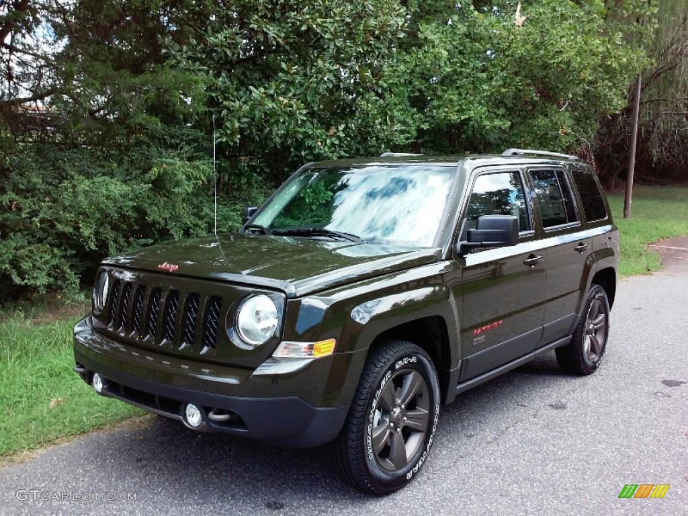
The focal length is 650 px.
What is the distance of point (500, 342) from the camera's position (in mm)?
4410

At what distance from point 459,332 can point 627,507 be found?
1294 mm

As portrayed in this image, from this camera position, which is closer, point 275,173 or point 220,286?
point 220,286

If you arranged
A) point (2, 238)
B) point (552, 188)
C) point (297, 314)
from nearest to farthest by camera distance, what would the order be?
point (297, 314)
point (552, 188)
point (2, 238)

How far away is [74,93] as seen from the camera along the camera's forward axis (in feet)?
21.5

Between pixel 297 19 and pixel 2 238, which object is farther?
pixel 297 19

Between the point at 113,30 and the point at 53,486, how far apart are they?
558 centimetres

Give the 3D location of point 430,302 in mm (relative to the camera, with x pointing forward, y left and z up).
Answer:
(3691, -494, -252)

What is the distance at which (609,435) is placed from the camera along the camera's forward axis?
14.4 feet

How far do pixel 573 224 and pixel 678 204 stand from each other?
929 inches

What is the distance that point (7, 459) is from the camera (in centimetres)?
379

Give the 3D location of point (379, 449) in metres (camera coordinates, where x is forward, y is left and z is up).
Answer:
(3.47, -0.19, -1.03)

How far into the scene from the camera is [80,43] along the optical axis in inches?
277

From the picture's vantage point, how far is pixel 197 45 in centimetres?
798

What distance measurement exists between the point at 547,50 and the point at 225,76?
606 cm

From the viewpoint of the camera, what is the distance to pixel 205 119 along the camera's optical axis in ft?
27.0

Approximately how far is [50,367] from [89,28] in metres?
3.95

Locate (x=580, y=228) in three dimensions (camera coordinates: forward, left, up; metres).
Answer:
(5.47, -2.00, 0.25)

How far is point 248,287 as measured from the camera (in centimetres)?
316

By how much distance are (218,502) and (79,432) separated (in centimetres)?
134

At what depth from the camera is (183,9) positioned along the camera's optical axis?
8.02 m

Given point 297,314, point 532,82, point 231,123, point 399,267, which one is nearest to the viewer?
point 297,314

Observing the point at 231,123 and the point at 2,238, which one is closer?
the point at 2,238
